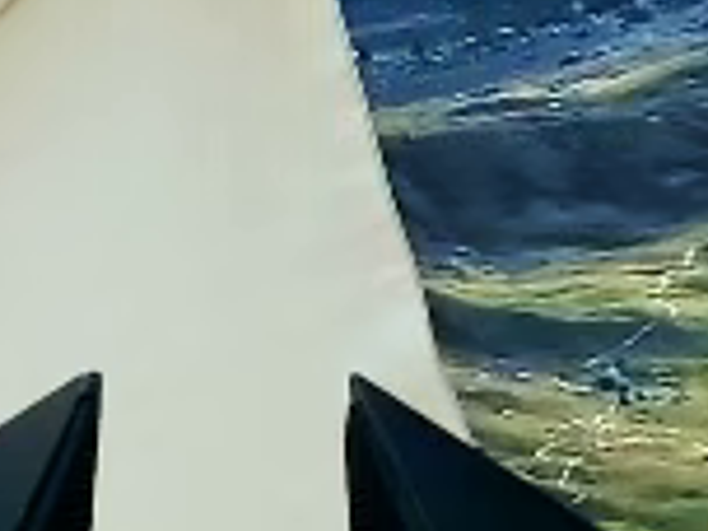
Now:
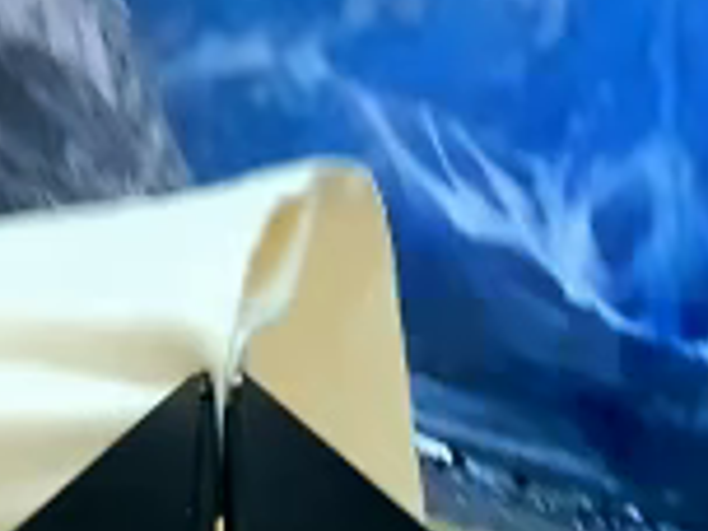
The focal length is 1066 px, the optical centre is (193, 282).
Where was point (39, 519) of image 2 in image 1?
on the gripper
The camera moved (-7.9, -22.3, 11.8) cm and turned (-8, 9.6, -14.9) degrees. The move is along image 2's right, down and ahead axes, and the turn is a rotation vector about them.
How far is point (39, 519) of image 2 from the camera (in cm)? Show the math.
In image 1: it moves with the camera, so can't triangulate
Depth ≈ 11.4 cm
